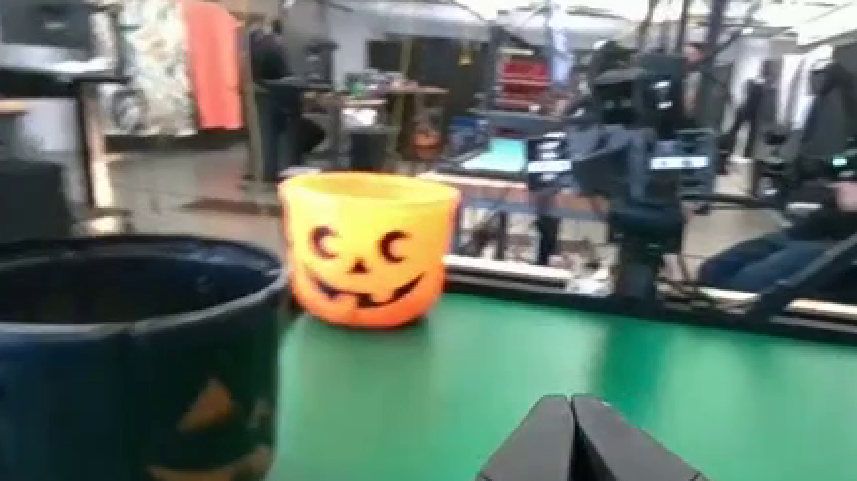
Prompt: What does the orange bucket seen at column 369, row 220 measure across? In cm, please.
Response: About 15.1 cm across.

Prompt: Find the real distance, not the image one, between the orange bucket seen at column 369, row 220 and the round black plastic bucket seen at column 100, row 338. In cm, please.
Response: Around 34.6 cm.

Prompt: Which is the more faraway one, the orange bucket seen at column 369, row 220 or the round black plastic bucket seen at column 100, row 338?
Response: The orange bucket lies farther out.

